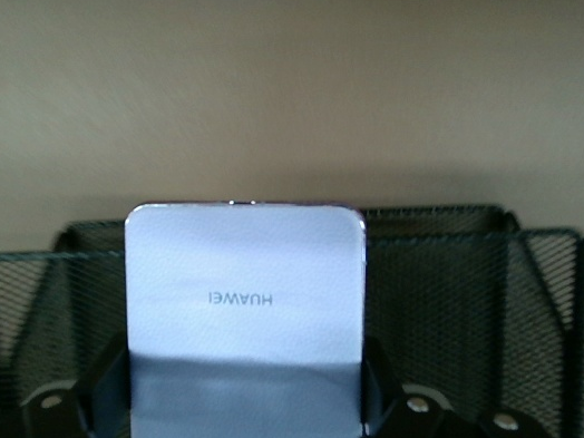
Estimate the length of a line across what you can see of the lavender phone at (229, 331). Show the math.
True span ~ 7.2 cm
Edge pixels: (128, 331), (362, 331)
Apparent span = 362 - 128 = 234 px
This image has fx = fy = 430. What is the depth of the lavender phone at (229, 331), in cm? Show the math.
Distance from the camera = focal length * true span / apparent span = 430 * 7.2 / 234 = 13.2 cm
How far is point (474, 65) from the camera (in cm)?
23.0
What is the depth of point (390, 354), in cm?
24.6
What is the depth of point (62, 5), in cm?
22.3
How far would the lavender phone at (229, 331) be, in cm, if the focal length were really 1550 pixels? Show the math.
Distance from the camera = focal length * true span / apparent span = 1550 * 7.2 / 234 = 47.7 cm
